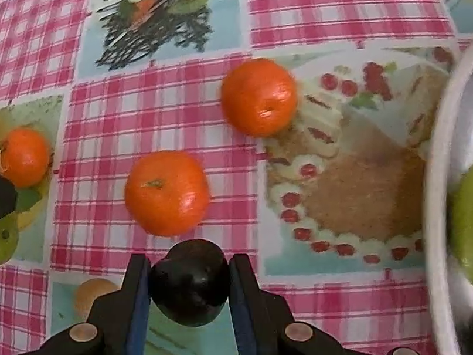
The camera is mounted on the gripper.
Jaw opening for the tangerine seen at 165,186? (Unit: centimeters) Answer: That'd be about 4 cm.
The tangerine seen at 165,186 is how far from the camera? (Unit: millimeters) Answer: Approximately 150 mm.
